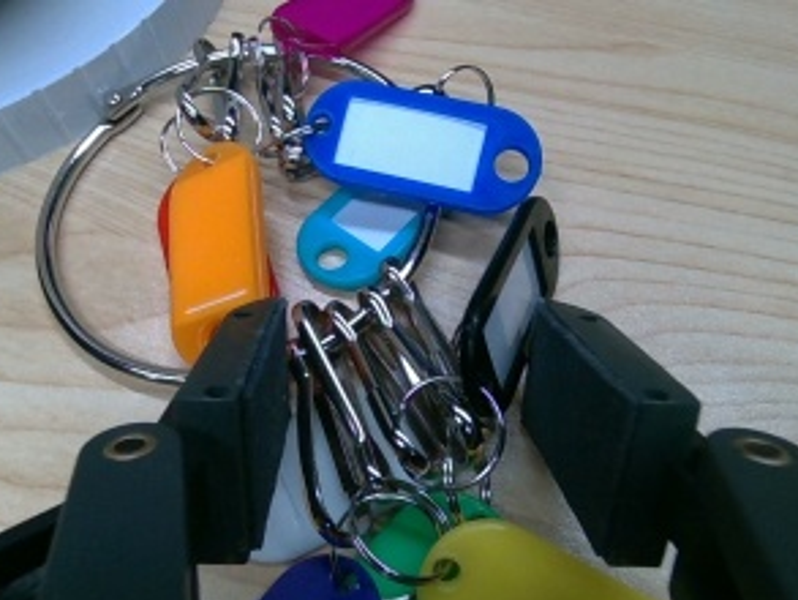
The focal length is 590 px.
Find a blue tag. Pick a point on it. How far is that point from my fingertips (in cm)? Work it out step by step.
Where the fingertips would meet: pixel (408, 361), depth ≈ 11.2 cm
Blue tag: pixel (431, 148), depth ≈ 11.7 cm
Ahead = object depth - fingertip depth = 11.7 - 11.2 = 0.5 cm
Right of the fingertips ≈ 0.5 cm
Down from the fingertips ≈ -4.2 cm
Distance = √(ahead² + right² + down²) = √(0.5² + 0.5² + (-4.2)²) = 4.3 cm
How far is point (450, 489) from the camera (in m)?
0.094
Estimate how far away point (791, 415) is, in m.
0.108
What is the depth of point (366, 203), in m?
0.126
